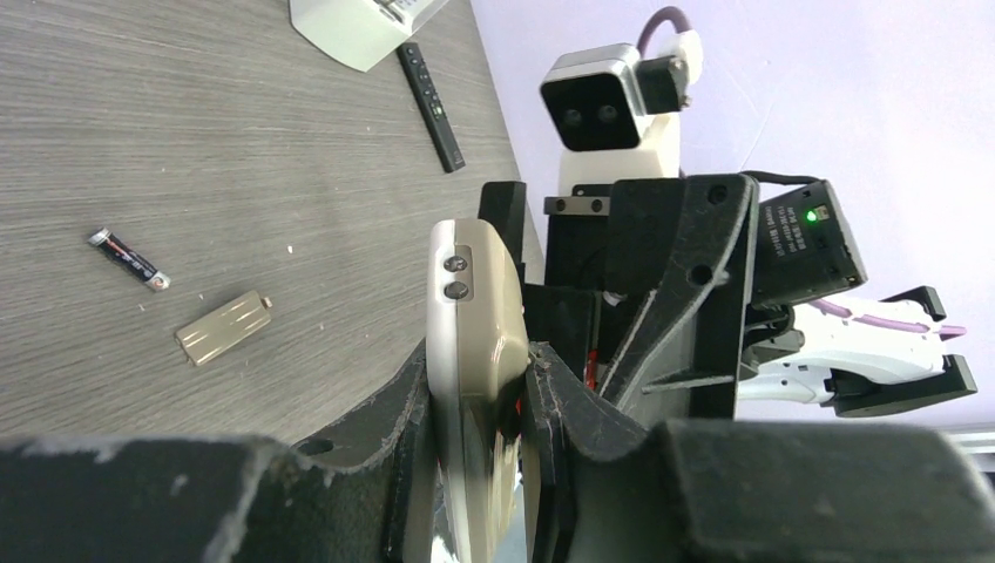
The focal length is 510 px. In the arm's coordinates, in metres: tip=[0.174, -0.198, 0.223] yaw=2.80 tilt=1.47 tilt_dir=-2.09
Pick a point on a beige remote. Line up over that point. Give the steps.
Beige remote: at (474, 340)
Spot straight below the gripper: (99, 424)
Error right in the image ~ -0.041 m (measured parallel to the ground, though from here the point appears right of the landing spot)
Error up in the image ~ -0.017 m (measured parallel to the ground, though from here the point appears above the landing spot)
Image right, in the arm's axes = (cos(yaw), sin(yaw)) = (cos(2.80), sin(2.80)) = (-0.942, 0.335)
Image up, in the arm's axes = (-sin(yaw), cos(yaw)) = (-0.335, -0.942)
Move = error right * image right + error up * image up = -0.041 * (-0.942, 0.335) + (-0.017) * (-0.335, -0.942) = (0.044, 0.002) m
New position = tip + move = (0.174, -0.198) + (0.044, 0.002) = (0.218, -0.196) m
Length of the move = sqrt(0.044**2 + 0.002**2) = 0.044 m
Already lined up (within 0.02 m)? 0.044 >= 0.02, so no
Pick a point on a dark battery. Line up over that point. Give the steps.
Dark battery: at (129, 258)
Spot straight below the gripper: (99, 424)
Error right in the image ~ -0.018 m (measured parallel to the ground, though from here the point appears right of the landing spot)
Error up in the image ~ 0.082 m
Image right, in the arm's axes = (cos(yaw), sin(yaw)) = (cos(2.80), sin(2.80)) = (-0.942, 0.335)
Image up, in the arm's axes = (-sin(yaw), cos(yaw)) = (-0.335, -0.942)
Move = error right * image right + error up * image up = -0.018 * (-0.942, 0.335) + 0.082 * (-0.335, -0.942) = (-0.011, -0.083) m
New position = tip + move = (0.174, -0.198) + (-0.011, -0.083) = (0.163, -0.281) m
Length of the move = sqrt((-0.011)**2 + (-0.083)**2) = 0.084 m
Already lined up (within 0.02 m)? 0.084 >= 0.02, so no
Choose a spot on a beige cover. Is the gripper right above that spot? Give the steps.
Beige cover: at (223, 329)
Spot straight below the gripper: (99, 424)
Error right in the image ~ 0.046 m
Error up in the image ~ 0.066 m
Image right, in the arm's axes = (cos(yaw), sin(yaw)) = (cos(2.80), sin(2.80)) = (-0.942, 0.335)
Image up, in the arm's axes = (-sin(yaw), cos(yaw)) = (-0.335, -0.942)
Move = error right * image right + error up * image up = 0.046 * (-0.942, 0.335) + 0.066 * (-0.335, -0.942) = (-0.065, -0.047) m
New position = tip + move = (0.174, -0.198) + (-0.065, -0.047) = (0.109, -0.245) m
Length of the move = sqrt((-0.065)**2 + (-0.047)**2) = 0.080 m
Lined up (within 0.02 m)? 0.080 >= 0.02, so no
